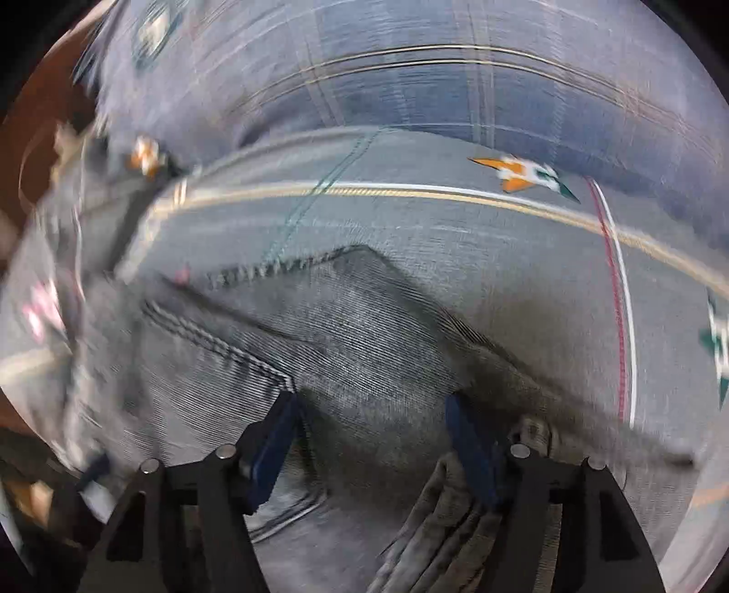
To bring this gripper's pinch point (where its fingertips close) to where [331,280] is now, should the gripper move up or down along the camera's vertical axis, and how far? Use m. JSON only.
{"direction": "up", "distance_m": 0.055}

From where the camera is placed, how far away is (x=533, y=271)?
14.0 centimetres

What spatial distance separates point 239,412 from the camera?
0.122 metres

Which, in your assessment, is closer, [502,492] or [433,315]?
[502,492]

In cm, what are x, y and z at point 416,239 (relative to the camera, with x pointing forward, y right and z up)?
(15.5, 2.7, 4.3)

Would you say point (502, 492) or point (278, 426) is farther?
point (278, 426)

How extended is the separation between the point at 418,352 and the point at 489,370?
0.035m

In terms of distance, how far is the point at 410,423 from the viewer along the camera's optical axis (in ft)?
0.379

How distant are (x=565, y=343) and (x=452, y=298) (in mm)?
67

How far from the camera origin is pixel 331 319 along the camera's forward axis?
0.138 meters

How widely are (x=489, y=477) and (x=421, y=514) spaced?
4.6 centimetres

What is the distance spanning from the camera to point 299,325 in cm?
14.0

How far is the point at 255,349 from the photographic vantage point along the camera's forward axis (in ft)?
0.439

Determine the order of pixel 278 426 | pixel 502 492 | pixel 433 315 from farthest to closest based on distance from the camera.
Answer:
pixel 433 315 > pixel 278 426 > pixel 502 492

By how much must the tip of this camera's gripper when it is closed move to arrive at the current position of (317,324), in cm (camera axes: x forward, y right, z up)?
(0.9, -2.7, 3.2)

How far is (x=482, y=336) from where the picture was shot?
12.6 cm

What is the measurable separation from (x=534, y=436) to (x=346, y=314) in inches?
4.20

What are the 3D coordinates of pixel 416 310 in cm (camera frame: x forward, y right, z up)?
(13.4, 2.3, 0.2)

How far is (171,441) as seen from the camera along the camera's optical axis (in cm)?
11.9

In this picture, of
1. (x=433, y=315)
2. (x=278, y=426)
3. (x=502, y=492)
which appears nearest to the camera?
(x=502, y=492)

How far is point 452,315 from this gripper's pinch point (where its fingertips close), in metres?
0.054

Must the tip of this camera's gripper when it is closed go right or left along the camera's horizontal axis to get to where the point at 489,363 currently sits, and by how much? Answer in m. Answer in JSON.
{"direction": "right", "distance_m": 0.055}

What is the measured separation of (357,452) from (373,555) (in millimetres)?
53

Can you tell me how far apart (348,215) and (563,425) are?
0.171m

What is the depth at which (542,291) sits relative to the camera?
134mm

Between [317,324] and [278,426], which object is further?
[317,324]

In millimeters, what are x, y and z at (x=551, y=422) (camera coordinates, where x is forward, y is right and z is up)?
(102, 85, -50)
